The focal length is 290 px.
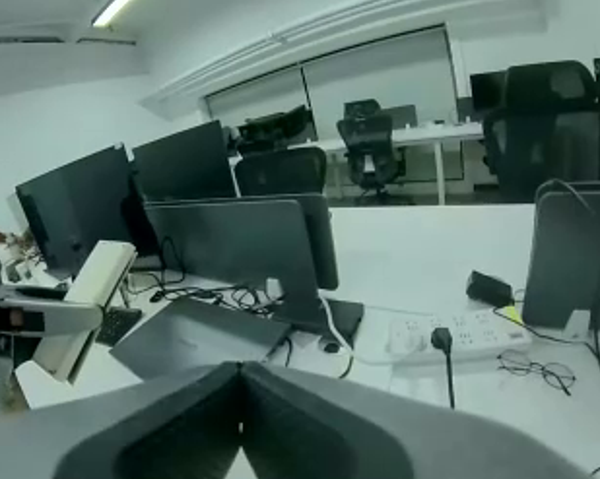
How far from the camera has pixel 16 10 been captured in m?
1.94

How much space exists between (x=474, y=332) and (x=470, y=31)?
3330 millimetres

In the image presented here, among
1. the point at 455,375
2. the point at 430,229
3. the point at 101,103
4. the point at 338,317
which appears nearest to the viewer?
the point at 455,375

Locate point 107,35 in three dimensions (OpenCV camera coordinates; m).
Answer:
(-3.079, -3.444, 3.544)

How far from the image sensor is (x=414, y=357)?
476 mm

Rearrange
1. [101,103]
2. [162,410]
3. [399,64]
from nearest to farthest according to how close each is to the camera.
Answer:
[162,410]
[399,64]
[101,103]

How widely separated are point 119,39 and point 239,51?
2685 millimetres

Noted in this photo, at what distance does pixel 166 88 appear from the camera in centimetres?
387.1

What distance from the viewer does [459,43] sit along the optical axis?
257.3 cm

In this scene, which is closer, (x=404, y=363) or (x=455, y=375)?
(x=455, y=375)

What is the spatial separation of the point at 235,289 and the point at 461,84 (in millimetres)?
3239

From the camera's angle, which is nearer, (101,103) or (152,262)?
(152,262)

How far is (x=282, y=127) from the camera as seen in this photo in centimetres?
152.3

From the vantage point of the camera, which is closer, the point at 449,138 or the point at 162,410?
the point at 162,410

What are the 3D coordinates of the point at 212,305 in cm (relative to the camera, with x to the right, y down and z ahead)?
(-21.6, 17.0, 71.0)

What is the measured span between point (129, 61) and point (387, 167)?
15.004 ft

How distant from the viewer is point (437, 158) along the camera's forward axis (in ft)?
8.50

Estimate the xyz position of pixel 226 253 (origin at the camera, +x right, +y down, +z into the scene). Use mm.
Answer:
(-195, 38, 764)

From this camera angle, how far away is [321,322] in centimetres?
59.6

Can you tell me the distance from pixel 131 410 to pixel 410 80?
3.80 meters

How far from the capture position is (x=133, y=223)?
72.6 centimetres

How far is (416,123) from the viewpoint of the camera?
302.7cm

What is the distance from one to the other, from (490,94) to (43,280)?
3.75 meters
